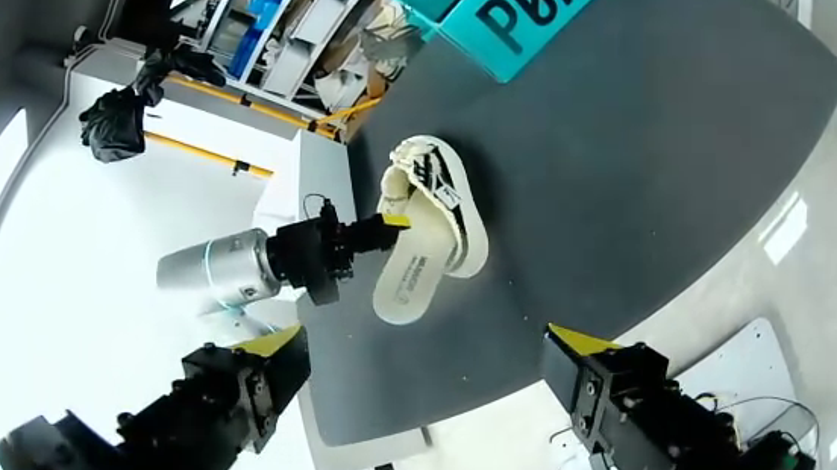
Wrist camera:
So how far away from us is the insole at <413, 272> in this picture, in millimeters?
about 382 millimeters

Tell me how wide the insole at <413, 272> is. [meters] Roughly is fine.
about 0.07 meters

